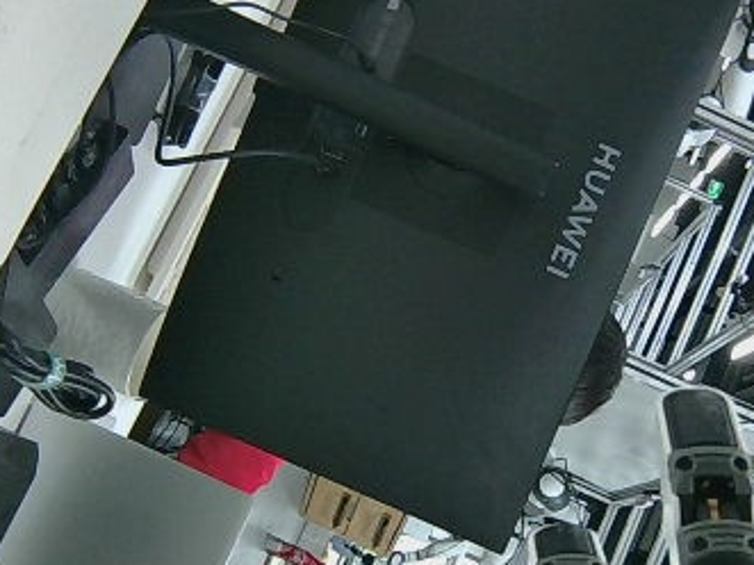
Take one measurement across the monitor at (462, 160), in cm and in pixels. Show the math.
Real size ≈ 28.9 cm
Endpoints: (271, 77), (636, 237)
Apparent size = √((636 − 271)² + (237 − 77)²) = 399 px
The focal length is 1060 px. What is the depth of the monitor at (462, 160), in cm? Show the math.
Distance from the camera = focal length × real size ÷ apparent size = 1060 × 28.9 ÷ 399 = 76.8 cm
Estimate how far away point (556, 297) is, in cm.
79.8
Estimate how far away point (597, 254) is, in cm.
79.7
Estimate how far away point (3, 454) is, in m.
0.77
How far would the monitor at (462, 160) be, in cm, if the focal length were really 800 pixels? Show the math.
Distance from the camera = focal length × real size ÷ apparent size = 800 × 28.9 ÷ 399 = 57.9 cm
